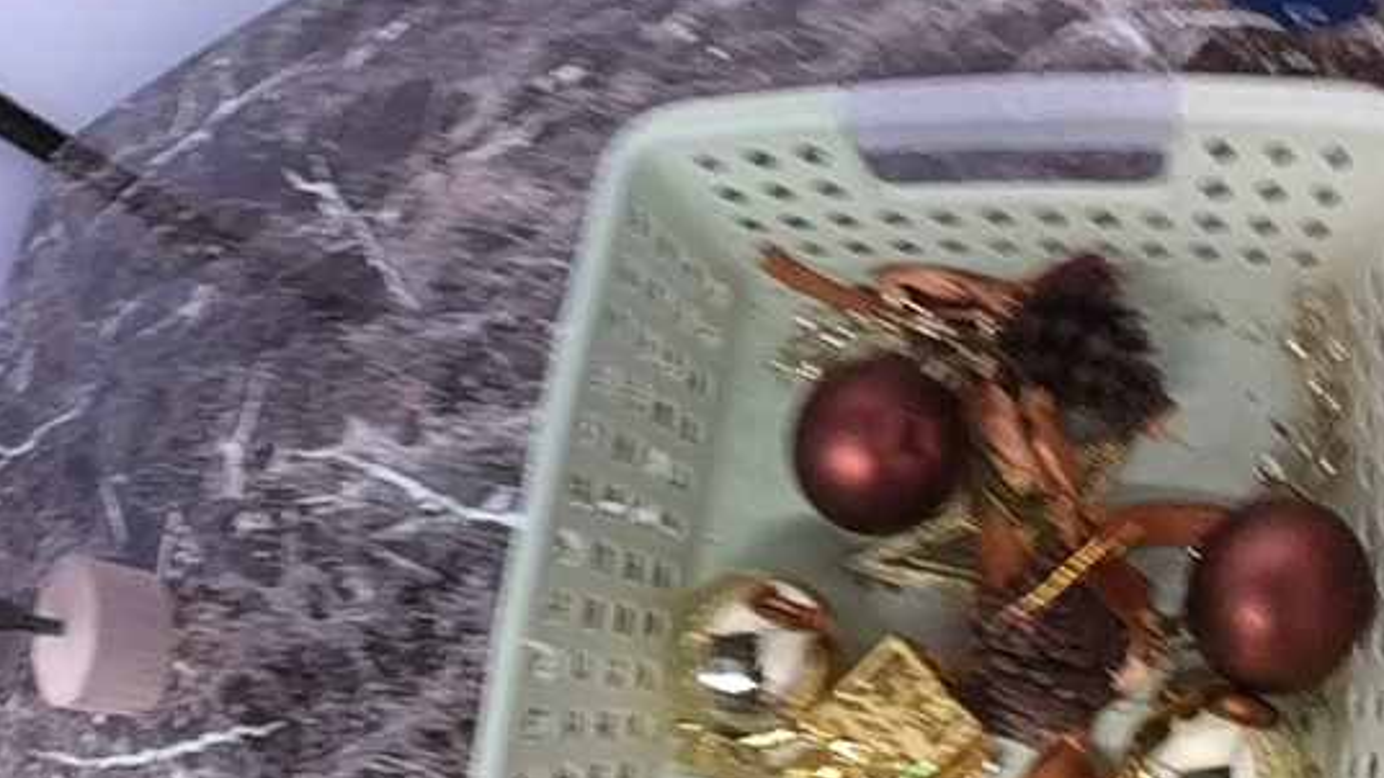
Width across the larger maroon ball at (882,428), please. Report lengths in m. Answer: Something like 0.044 m.
distance from the larger maroon ball at (882,428) to the basket at (1277,189)? Report lengths in m. Answer: About 0.119 m.
